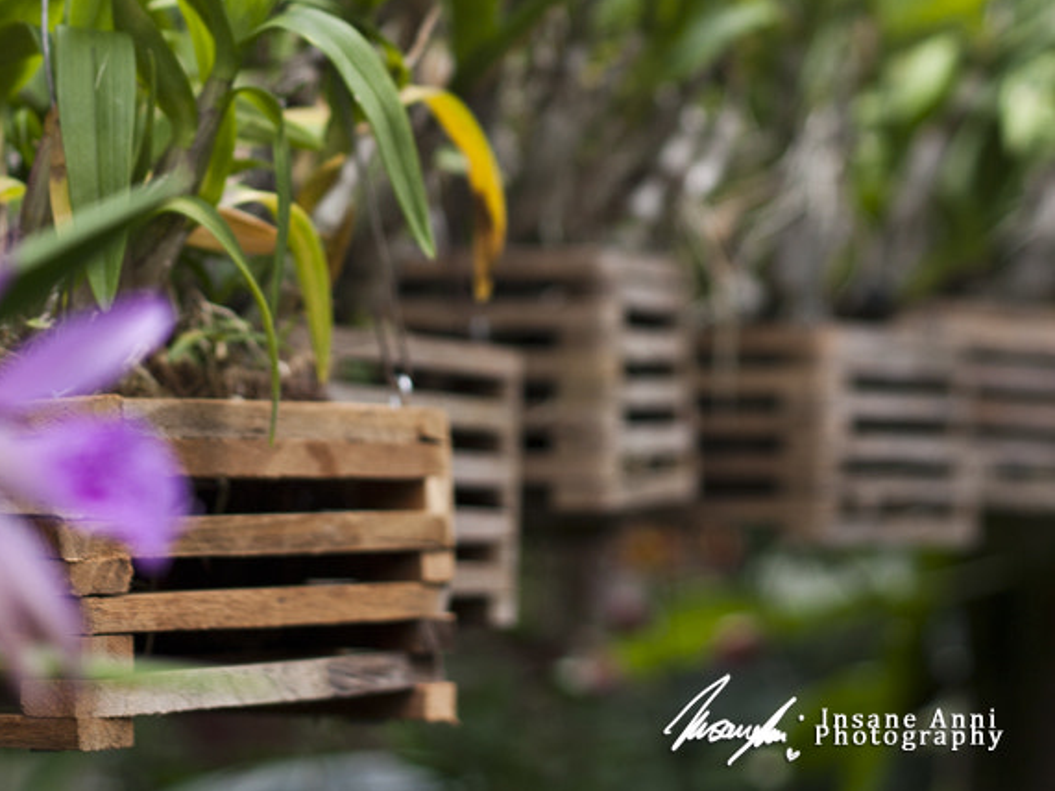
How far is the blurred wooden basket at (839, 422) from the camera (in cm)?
263.2
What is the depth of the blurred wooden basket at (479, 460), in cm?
208.7
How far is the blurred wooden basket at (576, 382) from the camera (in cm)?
221.3
